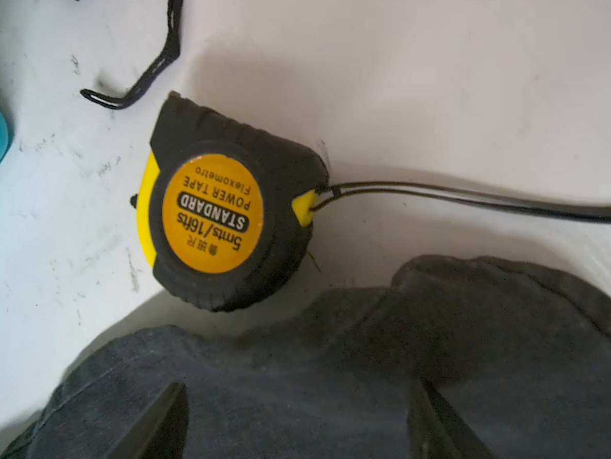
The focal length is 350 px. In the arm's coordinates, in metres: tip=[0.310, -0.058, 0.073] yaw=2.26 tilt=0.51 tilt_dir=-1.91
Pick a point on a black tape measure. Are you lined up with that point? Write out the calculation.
Black tape measure: at (234, 187)
Spot straight below the gripper: (326, 323)
Offset right in the picture ≈ -0.027 m
Offset up in the picture ≈ 0.054 m
Picture right, in the arm's axes = (cos(yaw), sin(yaw)) = (cos(2.26), sin(2.26)) = (-0.636, 0.772)
Picture up, in the arm's axes = (-sin(yaw), cos(yaw)) = (-0.772, -0.636)
Move = offset right × picture right + offset up × picture up = -0.027 × (-0.636, 0.772) + 0.054 × (-0.772, -0.636) = (-0.025, -0.055) m
Target = tip + move = (0.310, -0.058) + (-0.025, -0.055) = (0.285, -0.113) m
Length of the move = √((-0.025)² + (-0.055)²) = 0.060 m
Lined up (within 0.02 m)? 0.060 ≥ 0.02, so no
